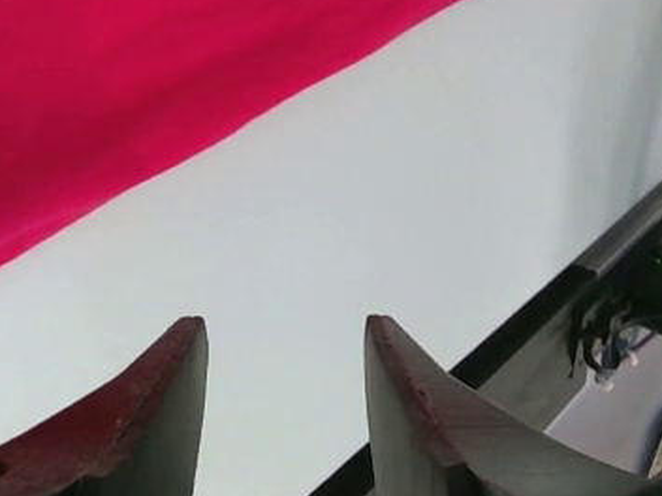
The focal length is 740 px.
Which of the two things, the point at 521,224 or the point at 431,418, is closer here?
the point at 431,418

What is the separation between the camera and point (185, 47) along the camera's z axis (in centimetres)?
19.1

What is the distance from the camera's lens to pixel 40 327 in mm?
202

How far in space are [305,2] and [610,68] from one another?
0.884 ft

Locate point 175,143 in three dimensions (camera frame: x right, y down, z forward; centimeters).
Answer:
(-4.4, -3.0, 20.2)

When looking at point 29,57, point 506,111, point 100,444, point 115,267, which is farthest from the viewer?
point 506,111

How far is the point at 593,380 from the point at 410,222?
0.372 metres

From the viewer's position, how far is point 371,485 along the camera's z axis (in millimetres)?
405

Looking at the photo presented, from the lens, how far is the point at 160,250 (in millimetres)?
224

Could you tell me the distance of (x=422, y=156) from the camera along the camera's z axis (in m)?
0.314

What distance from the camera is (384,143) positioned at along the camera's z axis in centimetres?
29.0

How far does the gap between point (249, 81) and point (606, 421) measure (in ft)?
2.040

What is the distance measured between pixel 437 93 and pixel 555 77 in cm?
10.6

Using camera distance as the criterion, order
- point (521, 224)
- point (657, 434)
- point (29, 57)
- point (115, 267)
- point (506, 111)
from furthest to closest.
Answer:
point (657, 434) → point (521, 224) → point (506, 111) → point (115, 267) → point (29, 57)

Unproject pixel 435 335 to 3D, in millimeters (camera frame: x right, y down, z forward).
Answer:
(54, 45, 391)

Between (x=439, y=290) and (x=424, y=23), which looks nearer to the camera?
(x=424, y=23)

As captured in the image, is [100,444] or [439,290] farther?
[439,290]

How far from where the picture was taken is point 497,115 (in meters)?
0.349

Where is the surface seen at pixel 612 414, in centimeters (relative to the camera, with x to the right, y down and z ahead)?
(26.8, 15.8, 72.0)

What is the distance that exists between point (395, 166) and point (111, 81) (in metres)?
0.147

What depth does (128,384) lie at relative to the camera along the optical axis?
0.105m

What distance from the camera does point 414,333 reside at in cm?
37.1
